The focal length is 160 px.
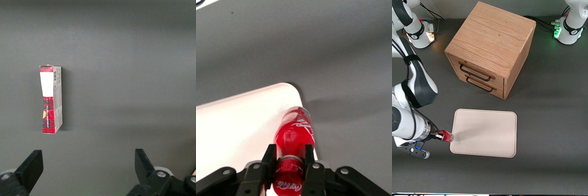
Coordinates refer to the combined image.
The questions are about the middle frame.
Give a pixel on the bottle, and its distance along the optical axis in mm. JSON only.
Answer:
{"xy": [295, 132], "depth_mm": 182}

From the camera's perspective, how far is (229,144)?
15.06 inches

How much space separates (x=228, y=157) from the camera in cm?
38.8

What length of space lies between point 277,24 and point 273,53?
60 mm

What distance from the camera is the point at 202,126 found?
380mm

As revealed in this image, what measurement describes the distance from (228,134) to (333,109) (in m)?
0.244

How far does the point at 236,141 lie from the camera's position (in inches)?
14.98

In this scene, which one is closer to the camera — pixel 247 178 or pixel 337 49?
pixel 247 178

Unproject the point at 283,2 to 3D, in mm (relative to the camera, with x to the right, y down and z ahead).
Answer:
(-21, -194, 329)

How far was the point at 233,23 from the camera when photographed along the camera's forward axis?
34.2 centimetres

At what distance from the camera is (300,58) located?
344 millimetres

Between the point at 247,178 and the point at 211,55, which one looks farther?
the point at 211,55

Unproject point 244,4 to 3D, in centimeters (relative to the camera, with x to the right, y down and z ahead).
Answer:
(-10.1, -19.1, 33.5)

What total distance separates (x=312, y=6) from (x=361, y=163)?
356 millimetres

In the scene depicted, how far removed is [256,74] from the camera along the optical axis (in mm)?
355

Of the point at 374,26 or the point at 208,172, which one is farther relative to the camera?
the point at 208,172

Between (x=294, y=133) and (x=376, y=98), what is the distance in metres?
0.245

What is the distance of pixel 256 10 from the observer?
33.5 cm
